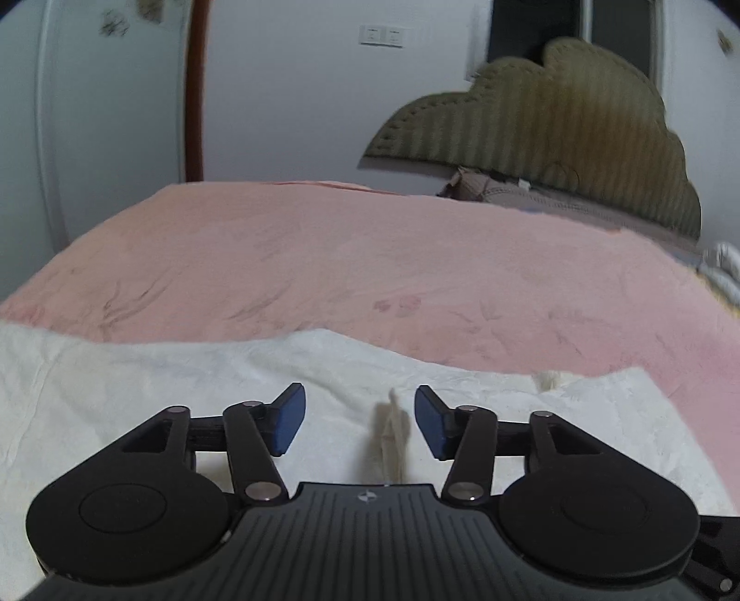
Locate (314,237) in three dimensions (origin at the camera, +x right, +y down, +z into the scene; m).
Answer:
(-0.067, -0.091, 0.435)

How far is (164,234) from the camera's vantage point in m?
0.39

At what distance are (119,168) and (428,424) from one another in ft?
3.88

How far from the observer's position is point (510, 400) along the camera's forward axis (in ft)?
0.61

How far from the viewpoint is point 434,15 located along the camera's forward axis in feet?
3.34

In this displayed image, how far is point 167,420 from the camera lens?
0.274 ft

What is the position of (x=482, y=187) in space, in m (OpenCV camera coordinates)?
(0.404, -0.427, 1.126)

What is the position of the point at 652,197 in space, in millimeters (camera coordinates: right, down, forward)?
(1473, -576, 1271)

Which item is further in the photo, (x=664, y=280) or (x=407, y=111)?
(x=407, y=111)

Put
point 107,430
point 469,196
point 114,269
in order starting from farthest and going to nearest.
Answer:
point 469,196, point 114,269, point 107,430

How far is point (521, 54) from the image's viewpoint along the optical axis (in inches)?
43.59

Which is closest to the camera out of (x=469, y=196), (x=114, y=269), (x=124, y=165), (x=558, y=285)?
(x=114, y=269)

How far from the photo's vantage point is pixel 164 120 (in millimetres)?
1022

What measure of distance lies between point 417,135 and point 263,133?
0.64 m

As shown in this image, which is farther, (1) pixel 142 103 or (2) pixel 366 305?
(1) pixel 142 103

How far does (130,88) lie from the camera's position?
0.75 metres

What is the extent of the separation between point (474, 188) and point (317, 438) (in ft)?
3.81

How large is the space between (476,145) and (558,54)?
612 millimetres

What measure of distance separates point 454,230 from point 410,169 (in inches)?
37.19

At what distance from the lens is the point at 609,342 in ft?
1.02

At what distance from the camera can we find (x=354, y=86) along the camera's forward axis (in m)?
1.18

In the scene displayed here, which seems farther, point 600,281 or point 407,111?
point 407,111

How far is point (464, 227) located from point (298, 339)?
0.40 m
